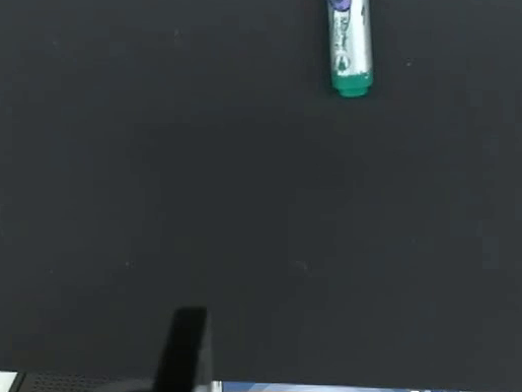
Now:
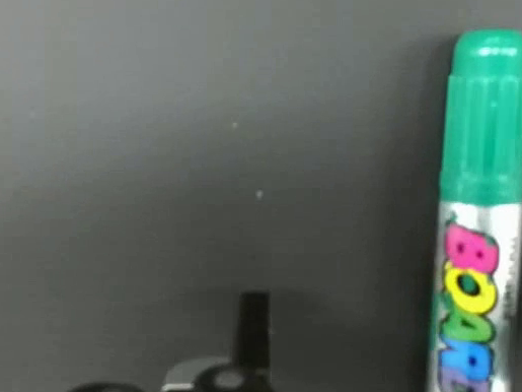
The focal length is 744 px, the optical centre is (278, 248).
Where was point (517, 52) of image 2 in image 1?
out of view
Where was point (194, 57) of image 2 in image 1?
out of view
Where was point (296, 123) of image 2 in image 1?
out of view
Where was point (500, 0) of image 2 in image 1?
out of view
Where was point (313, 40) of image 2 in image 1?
out of view
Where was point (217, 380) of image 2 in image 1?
on the gripper
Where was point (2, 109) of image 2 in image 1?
out of view
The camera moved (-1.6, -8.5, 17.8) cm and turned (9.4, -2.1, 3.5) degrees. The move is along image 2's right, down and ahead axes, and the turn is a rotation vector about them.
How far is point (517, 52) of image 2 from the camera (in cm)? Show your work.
Match in image 1: out of view, so can't triangulate
Depth by eye ~ 14.7 cm
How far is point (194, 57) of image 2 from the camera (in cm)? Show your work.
Match in image 1: out of view, so can't triangulate
Depth by eye ~ 15.8 cm
